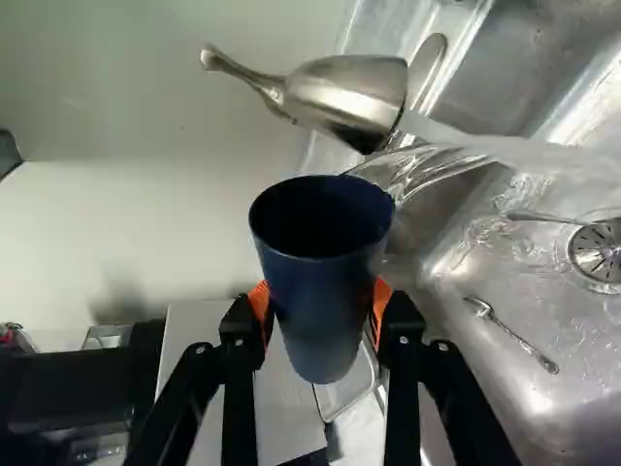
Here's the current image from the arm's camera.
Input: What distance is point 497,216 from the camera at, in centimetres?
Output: 40.1
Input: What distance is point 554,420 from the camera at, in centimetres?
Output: 30.7
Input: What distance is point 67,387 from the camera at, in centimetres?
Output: 38.4
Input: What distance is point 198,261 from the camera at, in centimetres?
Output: 56.6
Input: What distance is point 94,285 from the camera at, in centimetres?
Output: 52.1
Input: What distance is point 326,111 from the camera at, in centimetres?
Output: 13.8
